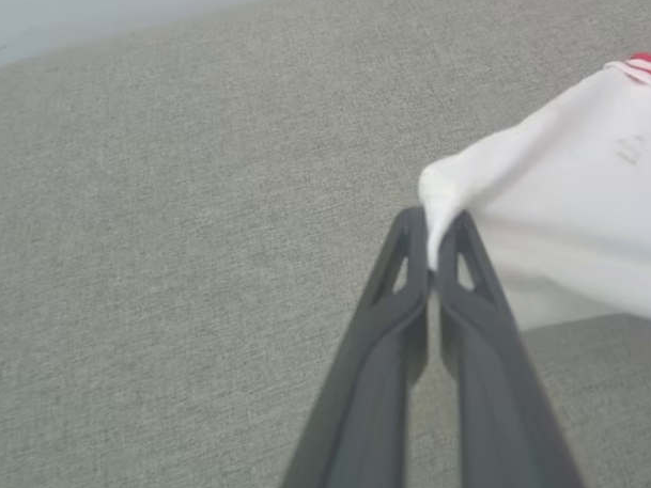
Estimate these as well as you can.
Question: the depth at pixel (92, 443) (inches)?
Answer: 9.5 in

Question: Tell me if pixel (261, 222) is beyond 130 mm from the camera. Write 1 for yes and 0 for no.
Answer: 1

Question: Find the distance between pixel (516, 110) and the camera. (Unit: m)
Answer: 0.267 m

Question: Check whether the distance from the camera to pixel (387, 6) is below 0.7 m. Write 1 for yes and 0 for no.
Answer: 1

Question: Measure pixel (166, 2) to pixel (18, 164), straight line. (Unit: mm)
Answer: 319 mm

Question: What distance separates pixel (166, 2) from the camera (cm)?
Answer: 58.4 cm

